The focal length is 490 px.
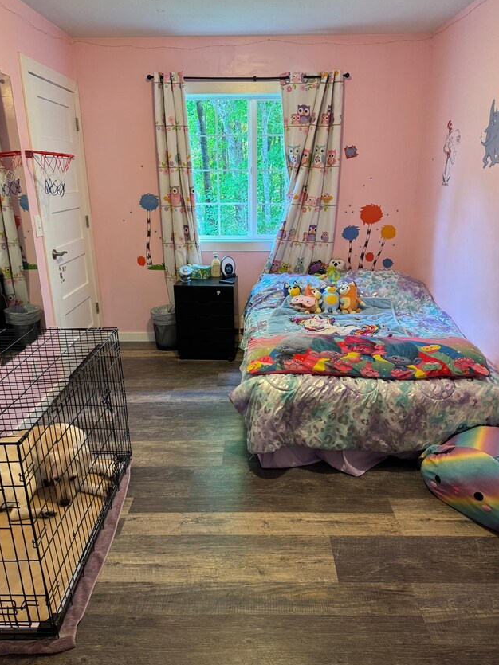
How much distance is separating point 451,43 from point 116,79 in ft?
8.40

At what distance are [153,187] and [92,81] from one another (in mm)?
941

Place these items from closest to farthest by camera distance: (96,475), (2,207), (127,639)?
(127,639) → (96,475) → (2,207)

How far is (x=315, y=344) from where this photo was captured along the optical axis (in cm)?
280

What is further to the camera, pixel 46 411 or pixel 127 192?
pixel 127 192

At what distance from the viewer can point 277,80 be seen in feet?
13.0

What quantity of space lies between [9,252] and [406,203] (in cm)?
314

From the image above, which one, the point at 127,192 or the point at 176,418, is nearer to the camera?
the point at 176,418

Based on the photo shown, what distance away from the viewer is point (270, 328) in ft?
10.6

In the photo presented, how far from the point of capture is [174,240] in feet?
14.1

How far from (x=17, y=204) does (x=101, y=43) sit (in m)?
1.74

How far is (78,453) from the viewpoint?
221 centimetres

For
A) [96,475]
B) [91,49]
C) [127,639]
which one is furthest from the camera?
[91,49]

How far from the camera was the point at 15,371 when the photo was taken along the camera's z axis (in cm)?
242

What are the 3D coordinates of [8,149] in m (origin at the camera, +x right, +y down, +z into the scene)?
(-1.45, -1.11, 2.97)

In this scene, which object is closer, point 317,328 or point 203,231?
point 317,328

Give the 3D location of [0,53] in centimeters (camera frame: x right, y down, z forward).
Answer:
(-143, -160, 283)

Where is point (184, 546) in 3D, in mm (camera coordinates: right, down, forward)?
(-281, 928, 2121)

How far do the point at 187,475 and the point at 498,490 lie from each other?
149 cm

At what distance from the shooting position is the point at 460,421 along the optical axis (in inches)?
100

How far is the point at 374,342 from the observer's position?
2.84 m

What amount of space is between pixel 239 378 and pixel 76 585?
82.8 inches

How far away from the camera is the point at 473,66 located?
124 inches
